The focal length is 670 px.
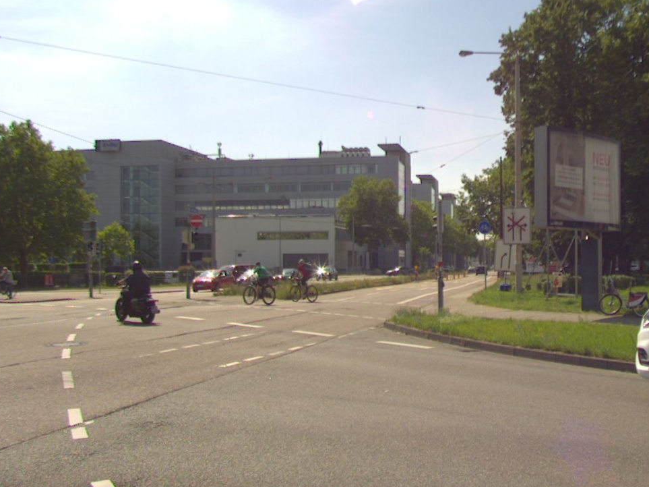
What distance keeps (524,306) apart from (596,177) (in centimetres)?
477

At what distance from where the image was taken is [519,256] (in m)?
33.2

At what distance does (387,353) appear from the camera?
11.5m

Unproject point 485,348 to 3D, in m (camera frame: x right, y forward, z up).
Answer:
(3.02, 12.23, -1.91)

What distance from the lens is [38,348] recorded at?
43.1 feet

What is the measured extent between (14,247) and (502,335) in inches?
2525

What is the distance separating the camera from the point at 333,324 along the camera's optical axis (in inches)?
707

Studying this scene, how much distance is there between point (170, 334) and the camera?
15779 millimetres

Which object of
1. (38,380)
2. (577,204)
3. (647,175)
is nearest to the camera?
(38,380)

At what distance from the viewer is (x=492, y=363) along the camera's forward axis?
10150 mm

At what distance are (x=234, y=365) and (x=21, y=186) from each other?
62728 millimetres

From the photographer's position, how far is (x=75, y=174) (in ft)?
231

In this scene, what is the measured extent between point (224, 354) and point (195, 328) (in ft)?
18.1

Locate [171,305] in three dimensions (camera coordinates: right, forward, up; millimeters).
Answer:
(-3763, 17805, -1533)

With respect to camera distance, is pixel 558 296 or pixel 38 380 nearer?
pixel 38 380

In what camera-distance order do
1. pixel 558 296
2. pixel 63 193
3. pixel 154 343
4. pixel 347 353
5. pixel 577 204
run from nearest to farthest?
pixel 347 353 → pixel 154 343 → pixel 577 204 → pixel 558 296 → pixel 63 193

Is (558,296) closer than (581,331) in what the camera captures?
No

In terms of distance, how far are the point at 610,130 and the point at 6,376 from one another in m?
41.3

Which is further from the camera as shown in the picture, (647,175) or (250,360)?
(647,175)

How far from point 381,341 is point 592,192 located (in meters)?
9.68

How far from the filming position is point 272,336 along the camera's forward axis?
1505 cm

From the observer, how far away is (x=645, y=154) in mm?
39565

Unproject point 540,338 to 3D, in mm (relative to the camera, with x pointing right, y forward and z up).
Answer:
(3767, 11259, -1610)
